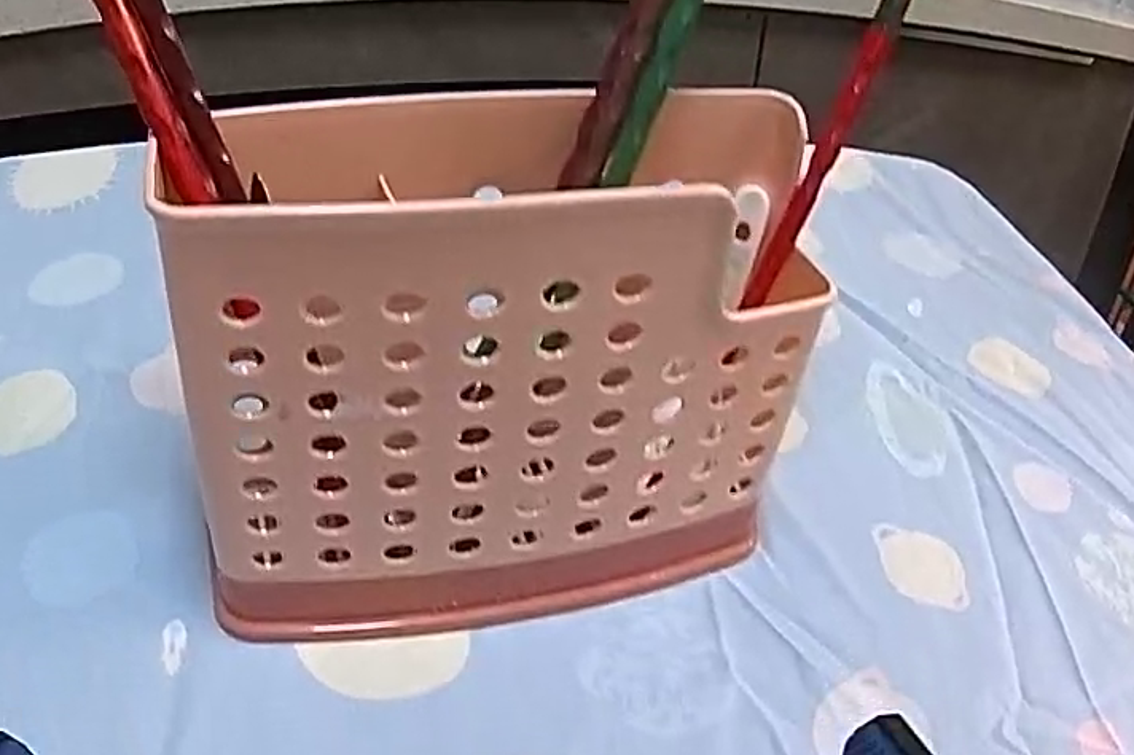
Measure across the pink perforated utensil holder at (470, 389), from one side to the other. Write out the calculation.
Real size: about 15.8 cm
Edge pixels: (469, 94), (540, 612)
Size in the image = sqrt((540 - 469)^2 + (612 - 94)^2) = 523 px
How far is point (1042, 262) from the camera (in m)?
0.498
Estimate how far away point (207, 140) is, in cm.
24.2
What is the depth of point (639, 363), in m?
0.252
